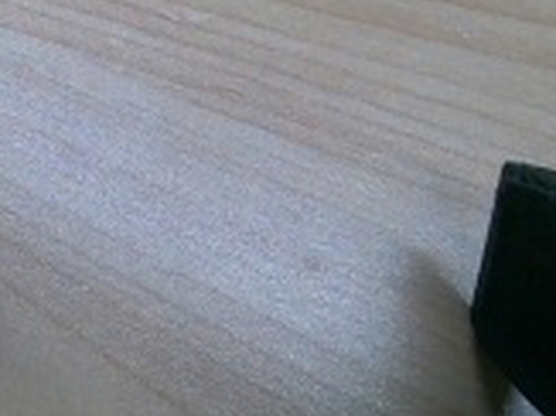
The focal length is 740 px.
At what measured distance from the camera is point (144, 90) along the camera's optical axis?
114mm

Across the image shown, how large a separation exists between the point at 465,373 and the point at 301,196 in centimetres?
3.2

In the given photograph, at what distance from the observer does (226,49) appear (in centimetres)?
12.0

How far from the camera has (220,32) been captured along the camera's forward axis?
4.77 inches

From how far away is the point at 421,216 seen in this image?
11.5 cm

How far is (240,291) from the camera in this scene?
0.342ft

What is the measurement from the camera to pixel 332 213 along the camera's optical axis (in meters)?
0.11

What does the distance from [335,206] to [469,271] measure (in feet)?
0.07

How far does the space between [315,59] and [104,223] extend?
4.4cm

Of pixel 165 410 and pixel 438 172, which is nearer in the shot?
pixel 165 410

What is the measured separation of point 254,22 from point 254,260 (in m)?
0.04

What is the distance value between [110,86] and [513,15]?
6.9 centimetres

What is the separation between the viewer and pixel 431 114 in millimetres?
123

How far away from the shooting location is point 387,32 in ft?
0.42

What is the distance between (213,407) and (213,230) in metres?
0.03

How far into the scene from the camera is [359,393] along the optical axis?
0.335 ft

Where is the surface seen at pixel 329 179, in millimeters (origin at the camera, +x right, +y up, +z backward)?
(7, 4, -114)

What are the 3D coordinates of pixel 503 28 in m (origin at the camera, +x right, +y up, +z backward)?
(0.036, 0.030, -0.132)

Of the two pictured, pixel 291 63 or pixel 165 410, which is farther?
pixel 291 63

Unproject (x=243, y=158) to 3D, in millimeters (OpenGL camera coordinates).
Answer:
(-5, 7, -113)

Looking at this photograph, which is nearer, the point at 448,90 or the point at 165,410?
the point at 165,410
